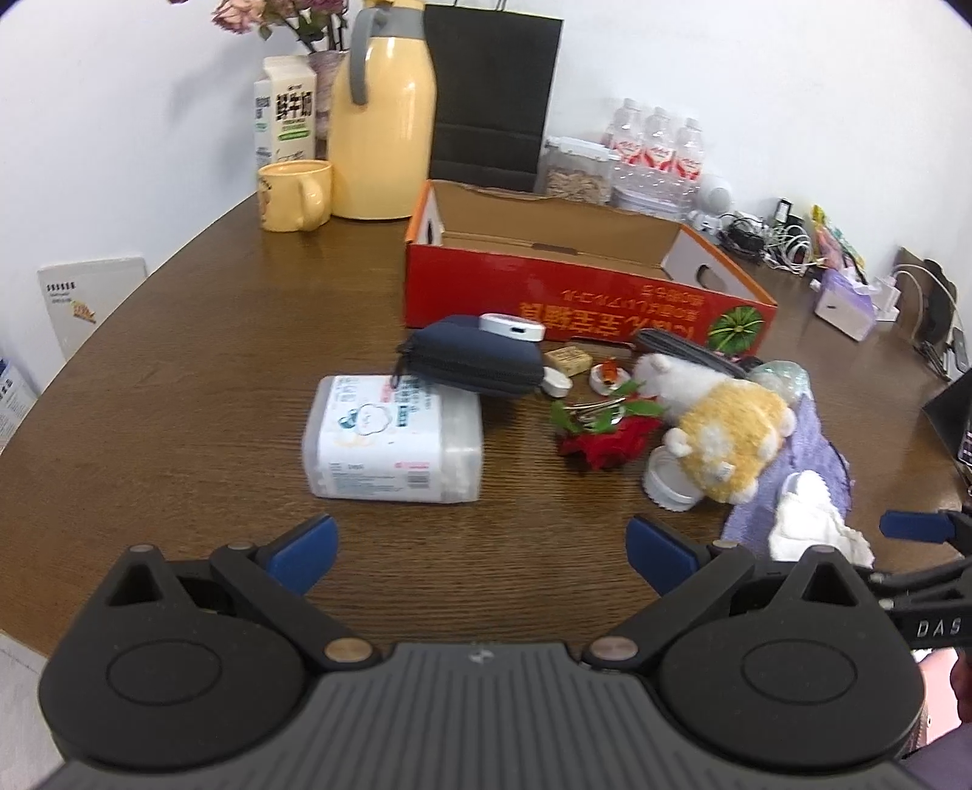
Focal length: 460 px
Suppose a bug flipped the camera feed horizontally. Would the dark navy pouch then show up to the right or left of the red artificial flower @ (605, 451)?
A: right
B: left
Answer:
A
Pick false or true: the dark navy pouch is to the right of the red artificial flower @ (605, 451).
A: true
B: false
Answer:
B
